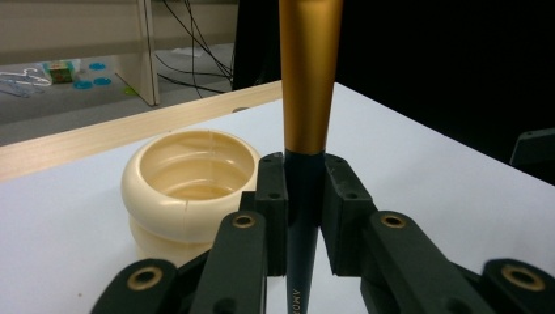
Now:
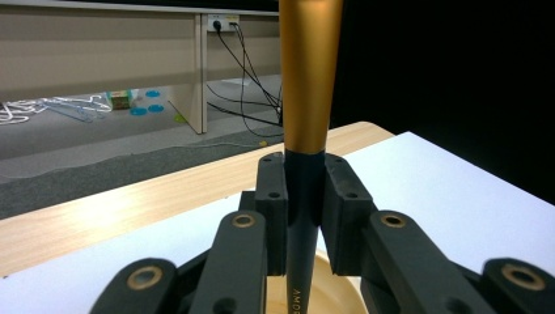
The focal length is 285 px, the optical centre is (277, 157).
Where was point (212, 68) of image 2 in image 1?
[160, 36]
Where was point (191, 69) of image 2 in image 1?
[137, 38]
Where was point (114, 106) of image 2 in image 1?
[54, 80]
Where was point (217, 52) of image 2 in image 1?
[164, 20]
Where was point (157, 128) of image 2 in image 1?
[106, 102]
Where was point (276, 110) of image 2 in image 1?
[230, 80]
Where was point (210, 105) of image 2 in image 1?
[160, 76]
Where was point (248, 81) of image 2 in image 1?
[199, 52]
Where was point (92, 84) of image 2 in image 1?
[27, 52]
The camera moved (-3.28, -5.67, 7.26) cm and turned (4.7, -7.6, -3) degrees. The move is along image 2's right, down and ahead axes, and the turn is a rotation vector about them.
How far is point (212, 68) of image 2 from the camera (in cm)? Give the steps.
In image 1: (160, 36)
Lens distortion: small
Corrected for the turn = (160, 36) rotated by (-4.7, 7.6, 3) degrees = (210, 63)
Shift in y = 63 - 68 = -5 px, too small to triangulate
Depth by eye ≈ 154.8 cm
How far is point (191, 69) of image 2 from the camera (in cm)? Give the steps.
In image 1: (137, 38)
Lens distortion: small
Corrected for the turn = (137, 38) rotated by (-4.7, 7.6, 3) degrees = (190, 64)
Shift in y = 64 - 69 = -5 px, too small to triangulate
Depth by eye ≈ 149.1 cm
